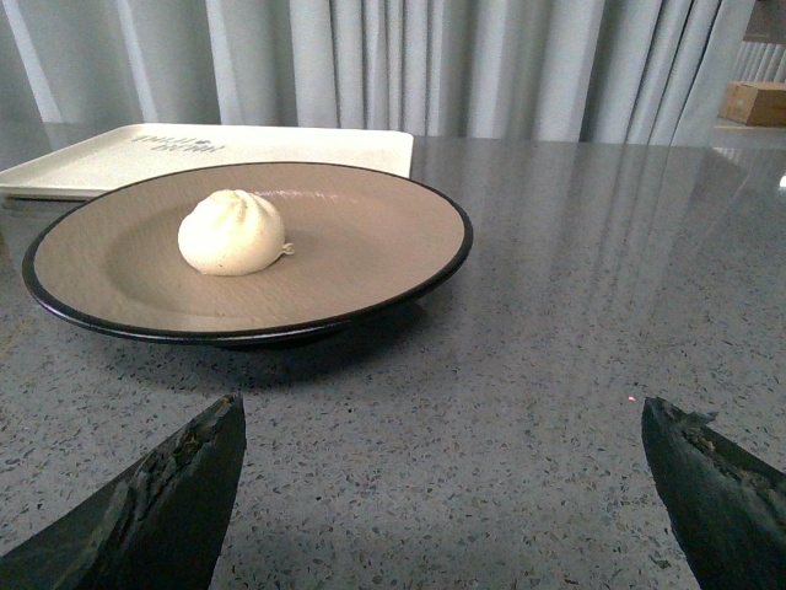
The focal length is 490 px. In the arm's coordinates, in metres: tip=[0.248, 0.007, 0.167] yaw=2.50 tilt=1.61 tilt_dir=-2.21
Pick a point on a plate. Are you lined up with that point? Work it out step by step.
Plate: pixel (377, 239)
Spot straight below the gripper: below the picture
Offset right in the picture ≈ -0.020 m
Offset up in the picture ≈ 0.205 m
Picture right, in the arm's axes = (cos(yaw), sin(yaw)) = (cos(2.50), sin(2.50)) = (-0.801, 0.598)
Picture up, in the arm's axes = (-sin(yaw), cos(yaw)) = (-0.598, -0.801)
Move = offset right × picture right + offset up × picture up = -0.020 × (-0.801, 0.598) + 0.205 × (-0.598, -0.801) = (-0.107, -0.176) m
New position = tip + move = (0.248, 0.007) + (-0.107, -0.176) = (0.141, -0.169) m
Length of the move = √((-0.107)² + (-0.176)²) = 0.206 m
Lined up (within 0.02 m)? 0.206 ≥ 0.02, so no
